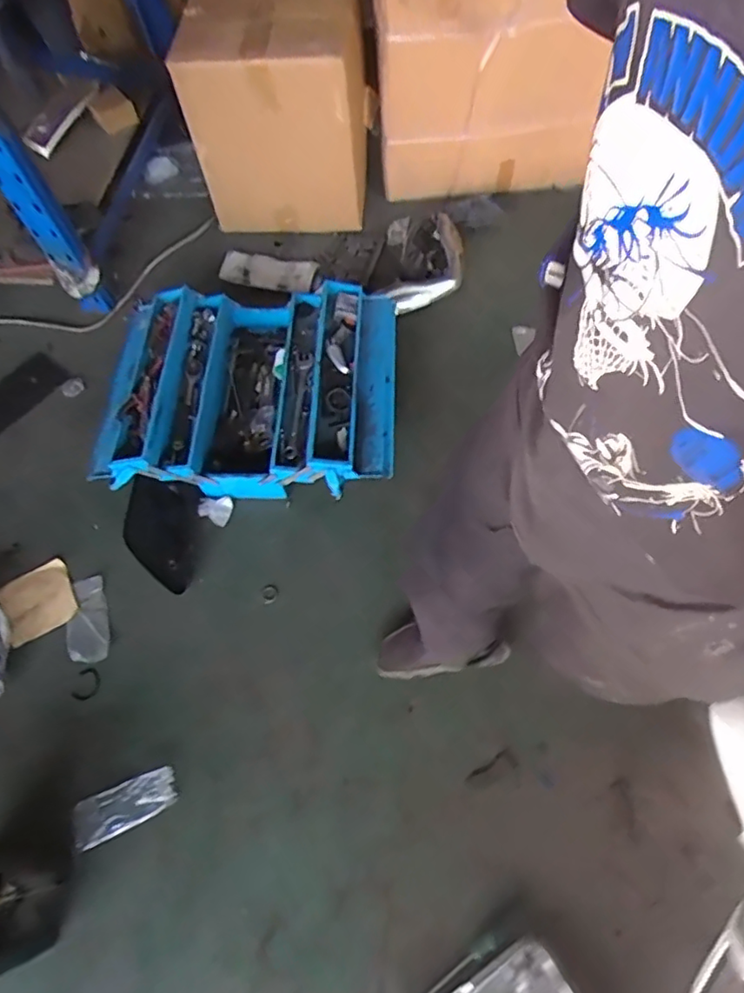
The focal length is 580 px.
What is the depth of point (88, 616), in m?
1.267
